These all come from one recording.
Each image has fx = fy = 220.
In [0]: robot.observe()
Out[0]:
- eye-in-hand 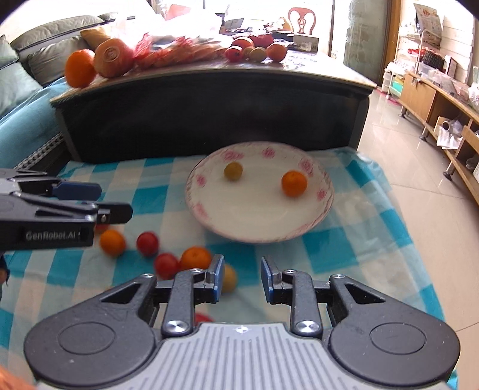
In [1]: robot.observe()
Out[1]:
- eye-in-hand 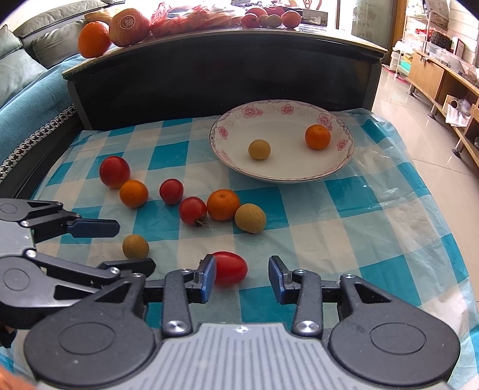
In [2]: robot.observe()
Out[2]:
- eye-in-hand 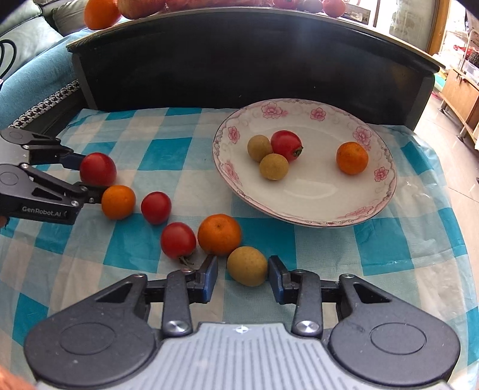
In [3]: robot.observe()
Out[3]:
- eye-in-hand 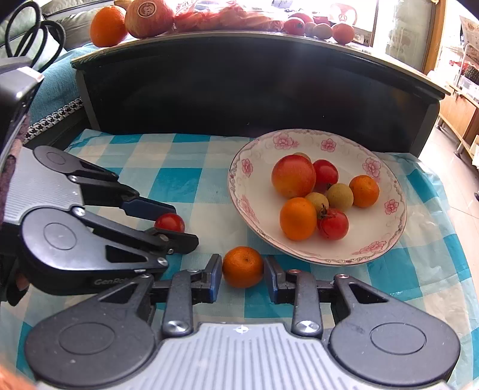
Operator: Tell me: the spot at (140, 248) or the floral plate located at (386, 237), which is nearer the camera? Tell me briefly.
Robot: Looks like the spot at (140, 248).
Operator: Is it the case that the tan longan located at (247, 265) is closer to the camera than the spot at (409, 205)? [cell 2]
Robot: Yes.
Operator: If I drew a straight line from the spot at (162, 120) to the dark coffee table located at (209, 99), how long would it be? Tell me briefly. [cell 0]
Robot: 3.6 inches or so.
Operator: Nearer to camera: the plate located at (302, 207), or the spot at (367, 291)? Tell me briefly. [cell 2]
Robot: Pretty sure it's the spot at (367, 291).
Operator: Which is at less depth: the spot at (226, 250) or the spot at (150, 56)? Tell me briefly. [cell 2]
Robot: the spot at (226, 250)
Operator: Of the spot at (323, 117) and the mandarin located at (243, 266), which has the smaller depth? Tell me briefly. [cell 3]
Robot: The nearer one is the mandarin located at (243, 266).
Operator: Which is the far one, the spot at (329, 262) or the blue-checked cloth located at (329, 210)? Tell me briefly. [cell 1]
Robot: The blue-checked cloth located at (329, 210), I'd say.
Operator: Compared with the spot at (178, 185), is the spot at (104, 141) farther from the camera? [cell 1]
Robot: Yes.
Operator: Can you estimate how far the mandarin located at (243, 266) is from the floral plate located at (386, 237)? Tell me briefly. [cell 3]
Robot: Roughly 5.1 inches.
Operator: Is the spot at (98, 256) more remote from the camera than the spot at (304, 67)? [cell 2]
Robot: No.
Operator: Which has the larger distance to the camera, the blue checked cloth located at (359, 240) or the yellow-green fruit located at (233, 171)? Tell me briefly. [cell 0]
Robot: The more distant is the yellow-green fruit.
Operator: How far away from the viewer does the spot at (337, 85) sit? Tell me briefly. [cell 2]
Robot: It's about 9.6 inches away.
